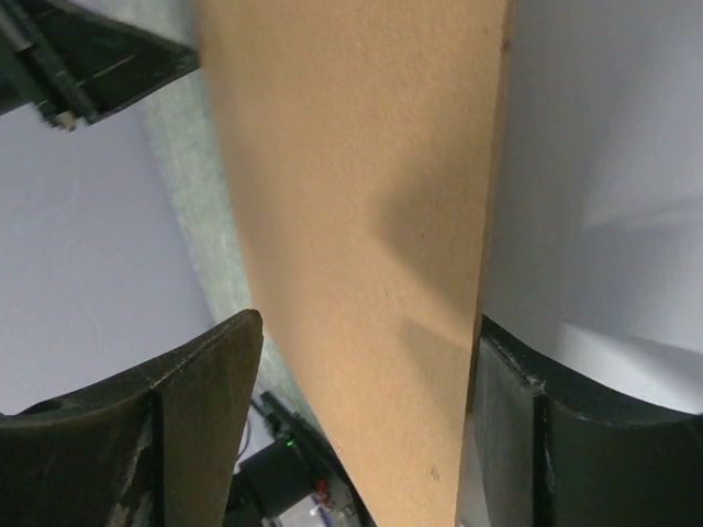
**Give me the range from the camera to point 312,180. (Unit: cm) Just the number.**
20.5

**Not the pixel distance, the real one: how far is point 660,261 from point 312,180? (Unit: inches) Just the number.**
5.3

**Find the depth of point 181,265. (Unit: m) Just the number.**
0.673

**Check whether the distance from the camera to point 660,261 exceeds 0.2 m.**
No

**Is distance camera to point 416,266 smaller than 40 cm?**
Yes

